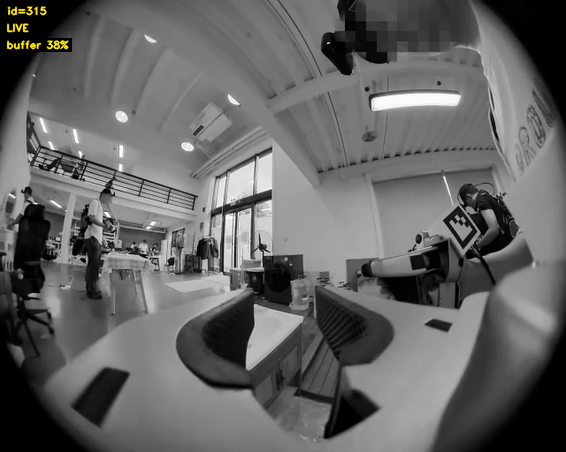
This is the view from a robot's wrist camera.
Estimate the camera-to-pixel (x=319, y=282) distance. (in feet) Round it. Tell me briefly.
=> In this image, the depth of pixel (x=319, y=282) is roughly 7 ft.
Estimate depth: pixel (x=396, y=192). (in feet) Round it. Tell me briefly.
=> Relative to the camera, pixel (x=396, y=192) sits at a depth of 7 ft.
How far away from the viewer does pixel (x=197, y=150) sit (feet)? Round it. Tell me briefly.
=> The depth of pixel (x=197, y=150) is 16 ft.
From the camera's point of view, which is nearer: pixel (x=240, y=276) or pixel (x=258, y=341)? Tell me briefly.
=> In the comparison between pixel (x=240, y=276) and pixel (x=258, y=341), the closer to the camera is pixel (x=258, y=341).
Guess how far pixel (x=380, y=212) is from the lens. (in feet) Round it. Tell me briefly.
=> Seen from the camera, pixel (x=380, y=212) lies at a depth of 8 ft.
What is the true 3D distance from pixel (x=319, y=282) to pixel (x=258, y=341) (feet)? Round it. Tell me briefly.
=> The 3D distance between pixel (x=319, y=282) and pixel (x=258, y=341) comes to 6 ft.
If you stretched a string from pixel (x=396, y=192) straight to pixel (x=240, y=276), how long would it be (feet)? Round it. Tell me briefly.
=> The vector from pixel (x=396, y=192) to pixel (x=240, y=276) has a length of 12 ft.
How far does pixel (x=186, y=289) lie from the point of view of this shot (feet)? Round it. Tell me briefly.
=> The estimated depth of pixel (x=186, y=289) from the camera is 8 ft.
